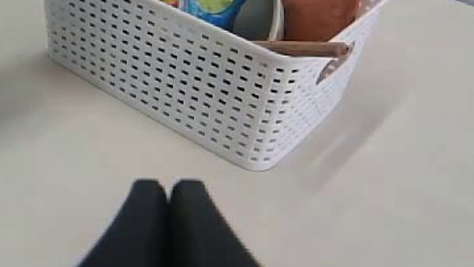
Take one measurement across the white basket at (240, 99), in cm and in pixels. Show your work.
Real size ≈ 21.7 cm
Edge pixels: (47, 16), (347, 81)
Apparent size = √((347 - 47)² + (81 - 16)²) = 307 px
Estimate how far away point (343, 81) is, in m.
0.460
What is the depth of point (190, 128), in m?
0.425
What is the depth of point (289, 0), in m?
0.440
